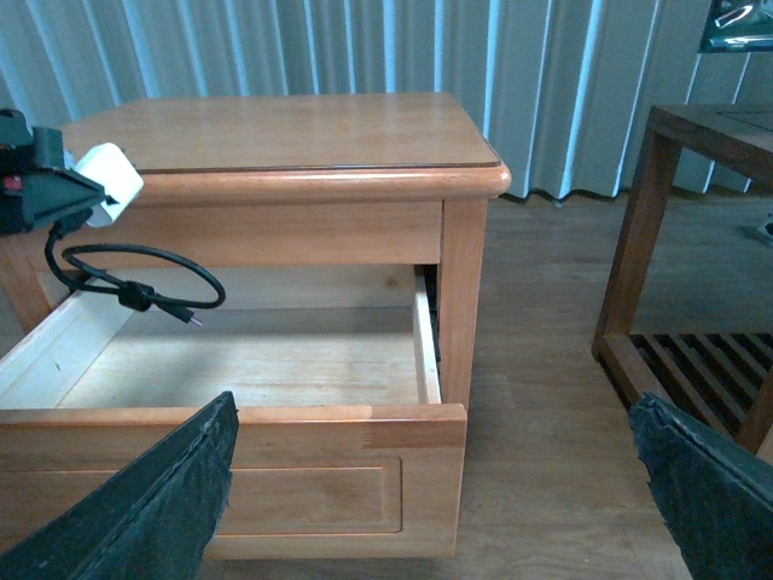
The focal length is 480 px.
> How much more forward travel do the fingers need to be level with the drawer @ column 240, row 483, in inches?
5 in
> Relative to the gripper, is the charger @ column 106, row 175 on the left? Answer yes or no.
Yes
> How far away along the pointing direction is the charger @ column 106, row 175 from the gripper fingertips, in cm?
23 cm
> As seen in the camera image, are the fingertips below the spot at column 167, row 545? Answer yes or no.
No
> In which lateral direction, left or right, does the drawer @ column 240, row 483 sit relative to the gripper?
Left
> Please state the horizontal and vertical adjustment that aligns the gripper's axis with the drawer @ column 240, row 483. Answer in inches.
Left 4 in, down 7 in
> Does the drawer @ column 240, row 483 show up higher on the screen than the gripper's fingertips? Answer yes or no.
No
